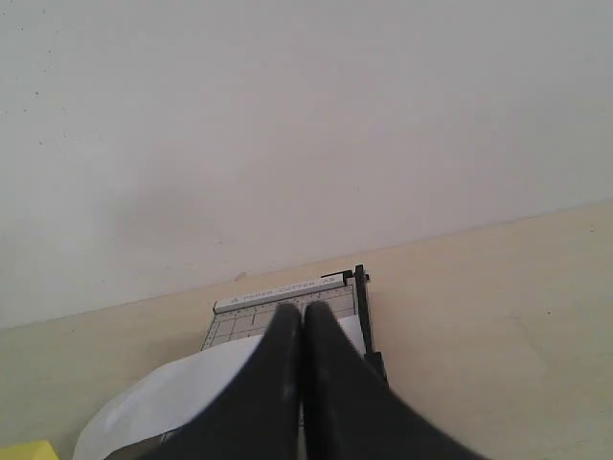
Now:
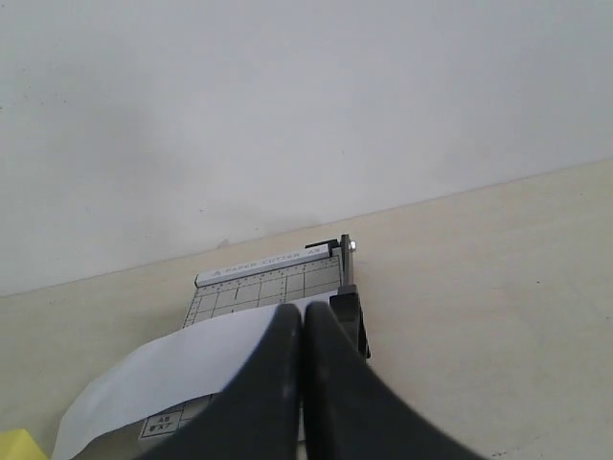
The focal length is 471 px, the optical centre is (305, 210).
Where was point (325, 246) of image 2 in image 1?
[339, 276]
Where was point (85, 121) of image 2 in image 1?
[118, 155]
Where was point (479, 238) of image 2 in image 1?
[491, 271]
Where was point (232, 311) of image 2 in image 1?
[248, 336]
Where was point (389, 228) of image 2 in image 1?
[403, 261]
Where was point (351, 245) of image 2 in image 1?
[366, 275]
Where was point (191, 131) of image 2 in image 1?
[215, 166]
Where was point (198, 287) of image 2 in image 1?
[216, 314]
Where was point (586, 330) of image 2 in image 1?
[596, 357]
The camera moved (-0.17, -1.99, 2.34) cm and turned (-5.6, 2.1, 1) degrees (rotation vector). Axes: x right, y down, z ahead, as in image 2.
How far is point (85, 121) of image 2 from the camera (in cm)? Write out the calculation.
In image 1: (118, 155)
Lens distortion: small
Corrected for the turn = (118, 155) rotated by (5.6, -2.1, -1) degrees = (93, 110)
Disparity in y = 110 - 121 = -11 px
Pixels from centre = 110 - 210 = -100 px
Depth = (focal length · move down - pixels from centre · move ahead) / disparity = (471 · (-1.99) - (-100) · 2.34) / (-11) = (-937.29 - (-234)) / (-11) = -703.29 / (-11) = 63.9 cm
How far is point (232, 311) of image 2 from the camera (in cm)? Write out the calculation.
In image 1: (248, 336)
Lens distortion: small
Corrected for the turn = (248, 336) rotated by (5.6, -2.1, -1) degrees = (234, 289)
Disparity in y = 289 - 311 = -22 px
Pixels from centre = 289 - 210 = 79 px
Depth = (focal length · move down - pixels from centre · move ahead) / disparity = (471 · (-1.99) - 79 · 2.34) / (-22) = (-937.29 - 184.86) / (-22) = -1122.15 / (-22) = 51.0 cm
